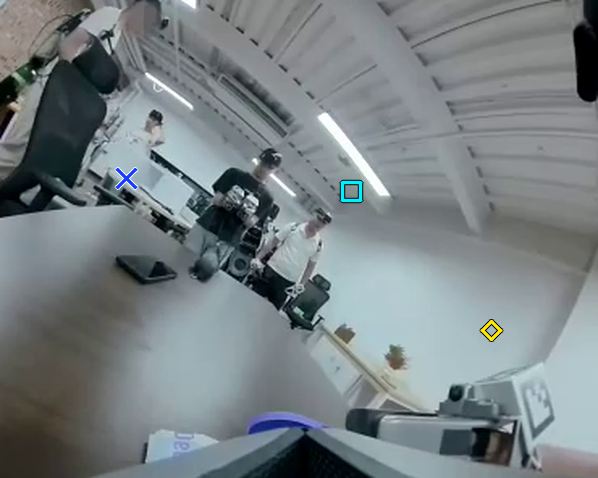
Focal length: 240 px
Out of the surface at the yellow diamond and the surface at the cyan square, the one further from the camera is the surface at the cyan square.
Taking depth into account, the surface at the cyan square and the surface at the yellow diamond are 3.6 m apart.
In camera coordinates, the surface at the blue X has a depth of 1.8 m.
